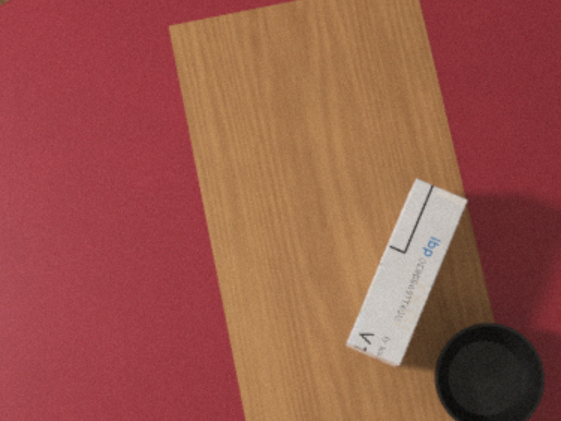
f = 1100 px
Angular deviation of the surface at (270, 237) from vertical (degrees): 90 deg
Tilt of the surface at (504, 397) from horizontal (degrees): 1 deg
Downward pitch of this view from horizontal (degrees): 81 deg
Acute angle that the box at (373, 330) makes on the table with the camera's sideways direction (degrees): 67 deg
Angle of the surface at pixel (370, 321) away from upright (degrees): 90 deg
